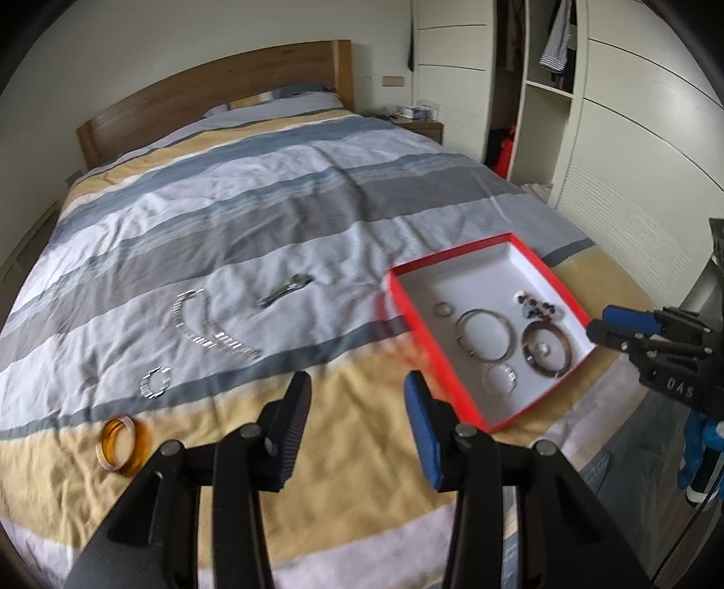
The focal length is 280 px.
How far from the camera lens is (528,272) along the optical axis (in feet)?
1.122

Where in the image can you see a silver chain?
(203, 330)

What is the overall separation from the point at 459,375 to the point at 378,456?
0.381 feet

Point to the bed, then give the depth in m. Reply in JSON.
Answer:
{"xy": [316, 190], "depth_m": 0.527}

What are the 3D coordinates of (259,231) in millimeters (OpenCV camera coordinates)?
(-169, -124, 439)

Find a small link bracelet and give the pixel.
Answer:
[156, 382]

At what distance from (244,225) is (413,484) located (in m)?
0.468

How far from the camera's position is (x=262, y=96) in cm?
121.9

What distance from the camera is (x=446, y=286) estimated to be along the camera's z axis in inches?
13.47

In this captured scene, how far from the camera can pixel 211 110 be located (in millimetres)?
1169

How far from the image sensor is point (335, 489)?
0.199 meters

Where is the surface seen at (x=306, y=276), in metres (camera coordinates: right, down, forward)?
(-0.070, -0.038, 0.364)

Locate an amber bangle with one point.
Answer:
[121,444]

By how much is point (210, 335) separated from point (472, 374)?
1.000 ft

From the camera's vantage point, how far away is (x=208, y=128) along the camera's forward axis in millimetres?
1044

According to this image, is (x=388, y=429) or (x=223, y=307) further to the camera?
(x=223, y=307)

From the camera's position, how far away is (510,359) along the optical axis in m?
0.274

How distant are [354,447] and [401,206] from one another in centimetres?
39.8

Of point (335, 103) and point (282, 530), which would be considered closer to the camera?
point (282, 530)

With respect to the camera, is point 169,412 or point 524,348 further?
point 524,348

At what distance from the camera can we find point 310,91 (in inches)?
49.37
